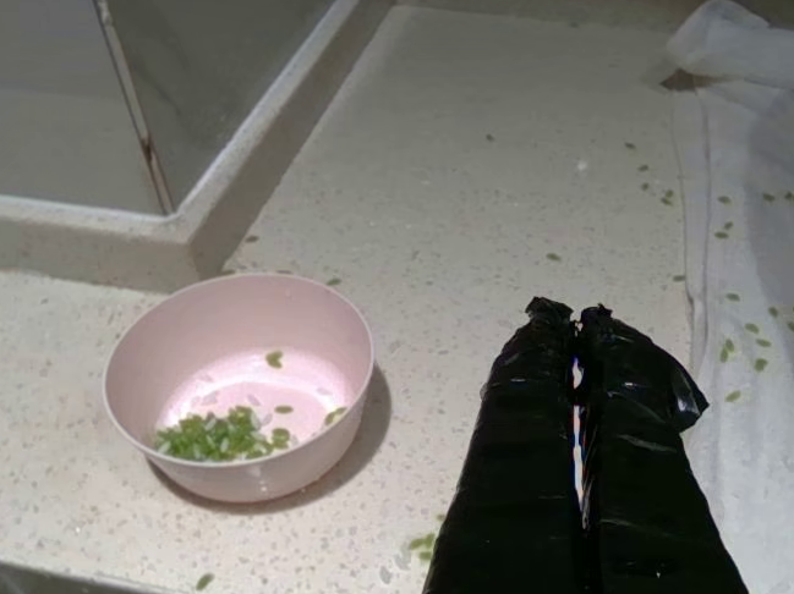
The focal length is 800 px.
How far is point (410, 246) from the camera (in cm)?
48.6
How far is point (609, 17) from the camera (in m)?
0.688
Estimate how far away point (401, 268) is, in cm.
47.2
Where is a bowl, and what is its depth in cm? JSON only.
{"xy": [252, 341], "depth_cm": 41.2}
